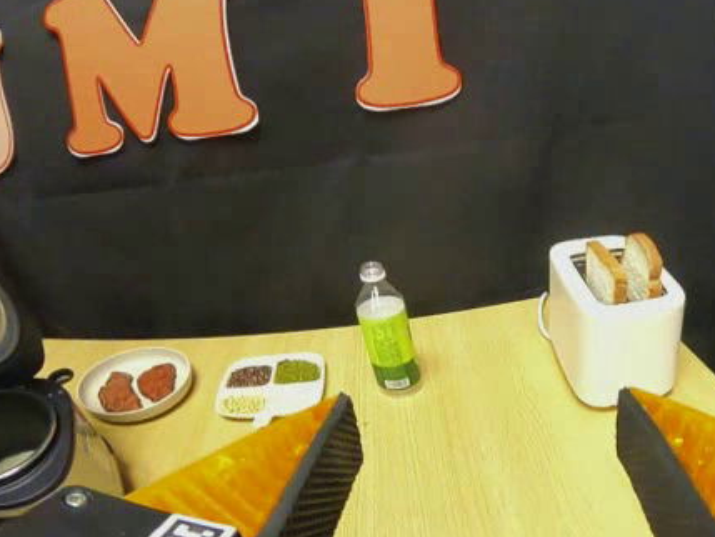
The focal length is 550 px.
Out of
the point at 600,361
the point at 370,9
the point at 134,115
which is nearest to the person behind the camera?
the point at 600,361

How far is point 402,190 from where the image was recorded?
0.845m

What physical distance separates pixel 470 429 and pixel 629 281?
272 mm

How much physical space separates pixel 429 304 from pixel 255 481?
0.843 m

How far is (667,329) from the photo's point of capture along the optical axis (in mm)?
495

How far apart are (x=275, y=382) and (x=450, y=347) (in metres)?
0.269

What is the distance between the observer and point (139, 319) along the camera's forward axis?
1.017 m

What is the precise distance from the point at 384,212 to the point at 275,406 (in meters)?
0.390

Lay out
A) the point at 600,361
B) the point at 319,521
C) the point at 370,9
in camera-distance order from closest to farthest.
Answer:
the point at 319,521, the point at 600,361, the point at 370,9

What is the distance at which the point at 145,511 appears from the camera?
91 mm

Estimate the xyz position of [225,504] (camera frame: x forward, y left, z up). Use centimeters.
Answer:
(10.4, 3.1, -5.9)

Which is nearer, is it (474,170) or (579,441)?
(579,441)

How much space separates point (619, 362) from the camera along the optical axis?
20.57 inches

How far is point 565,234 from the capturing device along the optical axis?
33.90 inches

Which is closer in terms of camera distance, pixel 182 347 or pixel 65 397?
pixel 65 397

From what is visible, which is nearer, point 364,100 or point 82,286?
point 364,100

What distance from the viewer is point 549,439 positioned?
551 millimetres

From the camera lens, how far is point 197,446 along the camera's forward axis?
2.197ft

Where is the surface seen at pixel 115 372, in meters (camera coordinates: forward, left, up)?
(0.859, 0.431, -0.224)

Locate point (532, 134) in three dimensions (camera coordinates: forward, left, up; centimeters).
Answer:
(78.2, -27.6, 23.9)

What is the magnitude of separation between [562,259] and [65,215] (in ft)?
2.908

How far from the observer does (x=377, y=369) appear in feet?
2.282

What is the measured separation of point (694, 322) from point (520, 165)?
1.844 feet
